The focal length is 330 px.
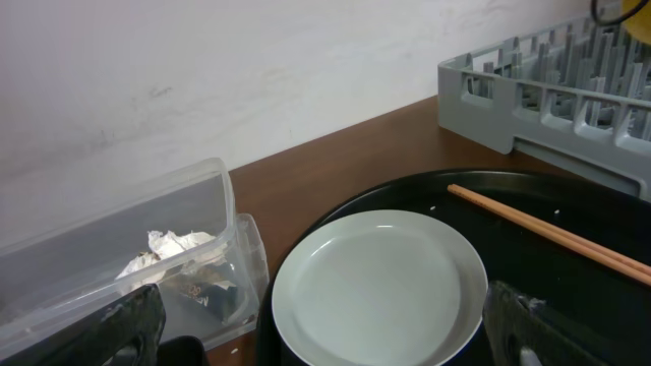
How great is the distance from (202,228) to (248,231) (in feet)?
0.192

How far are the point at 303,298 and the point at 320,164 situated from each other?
0.280 meters

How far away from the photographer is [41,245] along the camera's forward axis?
0.384 meters

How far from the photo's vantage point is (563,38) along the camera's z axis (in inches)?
23.16

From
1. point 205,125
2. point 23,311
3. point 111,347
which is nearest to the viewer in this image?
point 111,347

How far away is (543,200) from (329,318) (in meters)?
0.260

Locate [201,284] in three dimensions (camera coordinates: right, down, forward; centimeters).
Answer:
(-10.0, 8.0, 26.3)

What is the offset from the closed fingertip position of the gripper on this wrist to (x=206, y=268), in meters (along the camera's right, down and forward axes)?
(-0.093, 0.033, 0.163)

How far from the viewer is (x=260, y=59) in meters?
0.563

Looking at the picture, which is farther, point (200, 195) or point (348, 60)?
point (348, 60)

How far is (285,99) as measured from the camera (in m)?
0.604

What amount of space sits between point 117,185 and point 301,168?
0.321 meters

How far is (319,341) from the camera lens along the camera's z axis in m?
0.275

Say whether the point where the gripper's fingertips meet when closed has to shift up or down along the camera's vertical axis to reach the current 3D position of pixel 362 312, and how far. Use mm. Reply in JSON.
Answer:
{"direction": "down", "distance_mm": 80}

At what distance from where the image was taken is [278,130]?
0.623m

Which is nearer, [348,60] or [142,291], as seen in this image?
[142,291]

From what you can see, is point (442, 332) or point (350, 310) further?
point (350, 310)

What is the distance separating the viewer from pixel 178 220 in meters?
0.413

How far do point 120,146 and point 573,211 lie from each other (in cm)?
63.6

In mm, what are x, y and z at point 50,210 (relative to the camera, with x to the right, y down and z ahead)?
(-464, 45, 548)

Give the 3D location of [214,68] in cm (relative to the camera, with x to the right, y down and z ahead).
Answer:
(-18.6, -19.1, 54.5)

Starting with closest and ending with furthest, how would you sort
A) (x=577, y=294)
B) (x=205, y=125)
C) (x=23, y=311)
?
(x=577, y=294), (x=23, y=311), (x=205, y=125)

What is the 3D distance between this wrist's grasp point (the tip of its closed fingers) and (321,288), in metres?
0.240

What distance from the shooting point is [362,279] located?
0.324m

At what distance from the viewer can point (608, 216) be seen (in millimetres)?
311

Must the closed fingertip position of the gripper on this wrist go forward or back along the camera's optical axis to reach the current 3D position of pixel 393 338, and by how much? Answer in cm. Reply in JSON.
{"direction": "forward", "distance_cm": 16.9}
